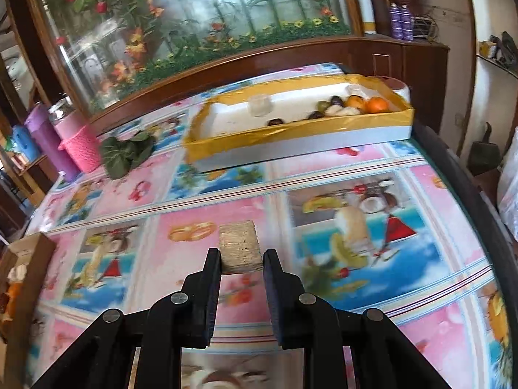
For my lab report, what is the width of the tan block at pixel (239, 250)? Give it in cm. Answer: Around 2.1cm across.
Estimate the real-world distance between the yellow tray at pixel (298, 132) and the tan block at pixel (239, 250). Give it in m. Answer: About 0.165m, straight-line.
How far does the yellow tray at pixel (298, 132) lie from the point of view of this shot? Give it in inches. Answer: 9.1in or so.
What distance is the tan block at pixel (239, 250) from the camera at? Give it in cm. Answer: Close to 11.6cm.
